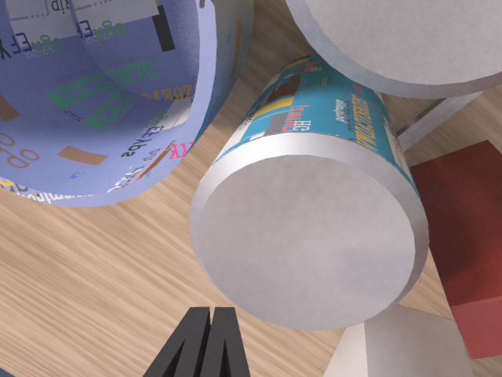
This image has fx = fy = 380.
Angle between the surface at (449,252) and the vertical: 0°
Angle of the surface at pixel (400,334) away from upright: 0°
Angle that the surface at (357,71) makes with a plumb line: 45°
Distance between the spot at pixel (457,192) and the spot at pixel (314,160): 11.2 cm
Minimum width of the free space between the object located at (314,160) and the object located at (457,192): 2.2 cm
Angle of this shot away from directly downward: 30°
